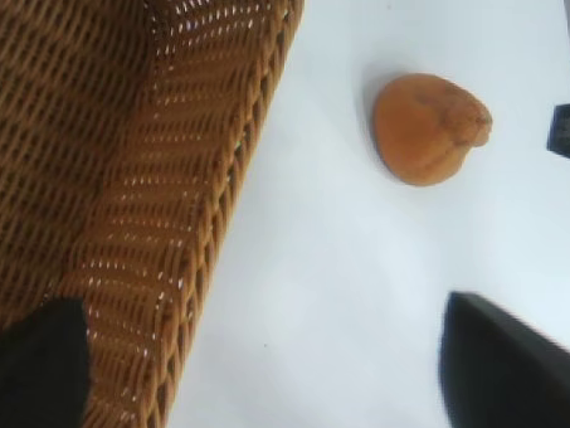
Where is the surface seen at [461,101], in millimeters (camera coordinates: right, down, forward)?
(127, -81, 469)

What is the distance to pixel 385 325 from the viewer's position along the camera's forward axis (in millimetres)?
487

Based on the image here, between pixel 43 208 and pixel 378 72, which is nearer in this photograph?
pixel 43 208

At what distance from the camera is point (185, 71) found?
1.088ft

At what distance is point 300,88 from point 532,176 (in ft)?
0.990

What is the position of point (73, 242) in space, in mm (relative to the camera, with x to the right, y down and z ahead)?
(-104, 14, 319)

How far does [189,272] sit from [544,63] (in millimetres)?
498

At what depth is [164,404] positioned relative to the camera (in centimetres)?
25.5

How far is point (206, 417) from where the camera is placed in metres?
0.382

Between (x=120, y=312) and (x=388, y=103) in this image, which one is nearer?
(x=120, y=312)

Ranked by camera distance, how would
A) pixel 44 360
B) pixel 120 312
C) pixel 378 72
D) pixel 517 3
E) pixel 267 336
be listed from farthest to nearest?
1. pixel 517 3
2. pixel 378 72
3. pixel 267 336
4. pixel 120 312
5. pixel 44 360

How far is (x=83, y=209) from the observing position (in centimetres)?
32.1

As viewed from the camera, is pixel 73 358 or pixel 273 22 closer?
pixel 73 358

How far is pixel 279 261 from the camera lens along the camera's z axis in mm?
419

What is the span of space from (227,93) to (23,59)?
0.320 feet

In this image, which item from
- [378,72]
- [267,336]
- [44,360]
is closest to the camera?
[44,360]

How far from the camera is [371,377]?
47.8cm

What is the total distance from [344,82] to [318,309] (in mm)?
159

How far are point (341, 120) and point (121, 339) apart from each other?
0.787 feet

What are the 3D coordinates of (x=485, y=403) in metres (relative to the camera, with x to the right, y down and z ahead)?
(0.032, 0.030, 0.105)

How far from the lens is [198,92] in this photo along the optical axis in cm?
31.7

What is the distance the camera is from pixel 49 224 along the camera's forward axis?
311 millimetres

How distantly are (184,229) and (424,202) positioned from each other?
0.936 feet
